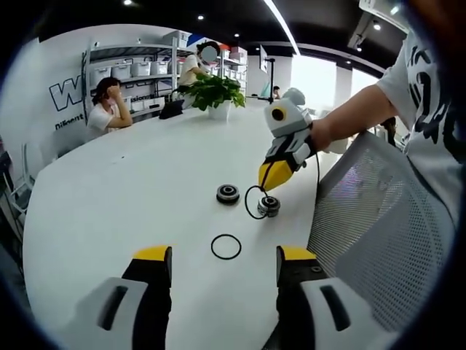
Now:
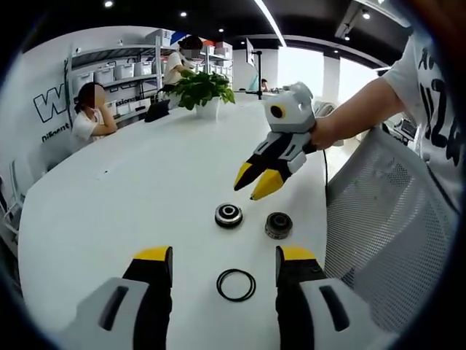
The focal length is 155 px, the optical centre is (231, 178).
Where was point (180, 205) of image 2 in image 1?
[188, 185]
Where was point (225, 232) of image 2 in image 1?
[224, 208]
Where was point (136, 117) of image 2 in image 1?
[149, 114]
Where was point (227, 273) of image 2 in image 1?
[220, 237]
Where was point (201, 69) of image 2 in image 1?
[215, 73]
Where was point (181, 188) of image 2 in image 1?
[191, 173]
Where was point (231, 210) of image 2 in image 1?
[230, 189]
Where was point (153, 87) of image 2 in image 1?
[168, 87]
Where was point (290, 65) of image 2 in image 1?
[304, 74]
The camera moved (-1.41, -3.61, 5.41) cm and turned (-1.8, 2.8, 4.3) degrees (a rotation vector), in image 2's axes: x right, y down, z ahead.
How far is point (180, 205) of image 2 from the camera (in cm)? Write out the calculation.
Same point in image 1: (188, 185)
Lens distortion: small
With the camera's turn undone = (188, 185) rotated by (1.8, -2.8, -4.3) degrees = (180, 184)
Parallax in y = 184 − 205 = -21 px
Pixels from centre = 184 − 178 = 6 px
Depth = (focal length × move down − pixels from centre × move ahead) / parallax = (155 × (-3.61) − 6 × 5.41) / (-21) = (-559.55 − 32.46) / (-21) = -592.01 / (-21) = 28.2 cm
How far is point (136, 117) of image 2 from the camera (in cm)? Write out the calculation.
Same point in image 1: (149, 114)
Lens distortion: too large to triangulate
Depth ≈ 207.0 cm
